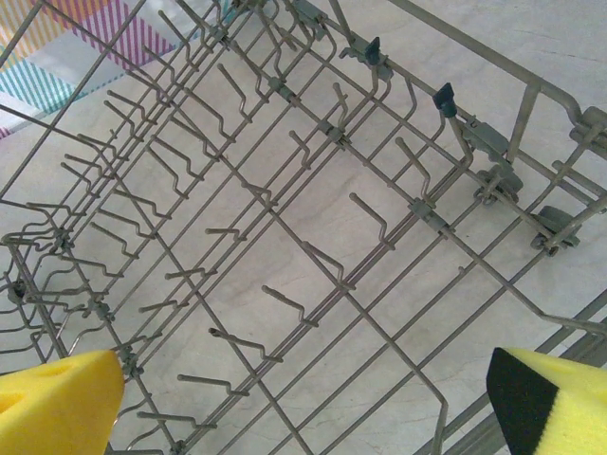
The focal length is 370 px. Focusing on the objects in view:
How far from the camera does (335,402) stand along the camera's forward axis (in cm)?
32.2

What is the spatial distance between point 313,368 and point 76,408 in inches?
11.01

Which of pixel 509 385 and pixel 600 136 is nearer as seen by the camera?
pixel 509 385

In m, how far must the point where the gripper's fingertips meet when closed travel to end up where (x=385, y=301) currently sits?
0.240

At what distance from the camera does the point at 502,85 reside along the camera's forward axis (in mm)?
312

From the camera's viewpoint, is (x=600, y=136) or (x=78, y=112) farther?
(x=78, y=112)

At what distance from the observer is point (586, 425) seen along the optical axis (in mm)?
63

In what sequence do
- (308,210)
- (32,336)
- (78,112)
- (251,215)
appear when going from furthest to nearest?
(78,112) → (32,336) → (251,215) → (308,210)

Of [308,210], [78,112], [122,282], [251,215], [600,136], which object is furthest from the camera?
[78,112]

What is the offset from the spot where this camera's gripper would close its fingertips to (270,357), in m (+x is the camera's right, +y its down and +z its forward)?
(-0.027, 0.082, 0.245)

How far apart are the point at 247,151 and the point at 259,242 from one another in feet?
0.339

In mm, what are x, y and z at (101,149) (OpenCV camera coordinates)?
(-275, -110, 514)

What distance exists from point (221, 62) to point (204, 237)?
21.5 cm

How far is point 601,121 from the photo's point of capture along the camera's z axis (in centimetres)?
14.5

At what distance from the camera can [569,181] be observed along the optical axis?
0.883ft

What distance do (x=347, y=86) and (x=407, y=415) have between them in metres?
0.304

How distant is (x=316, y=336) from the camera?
0.339 metres

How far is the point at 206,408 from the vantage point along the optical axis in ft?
1.225

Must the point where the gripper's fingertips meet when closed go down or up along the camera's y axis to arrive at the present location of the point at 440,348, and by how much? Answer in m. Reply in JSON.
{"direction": "down", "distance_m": 0.060}

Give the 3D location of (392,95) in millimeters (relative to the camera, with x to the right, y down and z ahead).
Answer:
(88, -126, 351)

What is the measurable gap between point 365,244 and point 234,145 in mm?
188

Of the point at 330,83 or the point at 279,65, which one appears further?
the point at 279,65

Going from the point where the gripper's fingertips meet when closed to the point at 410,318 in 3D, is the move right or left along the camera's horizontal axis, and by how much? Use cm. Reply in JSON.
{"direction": "right", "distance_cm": 9.1}

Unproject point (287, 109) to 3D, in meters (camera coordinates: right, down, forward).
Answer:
(-0.012, -0.126, 0.392)

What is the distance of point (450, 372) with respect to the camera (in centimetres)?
28.9

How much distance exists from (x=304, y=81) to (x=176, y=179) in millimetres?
170

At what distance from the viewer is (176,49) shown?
1.565ft
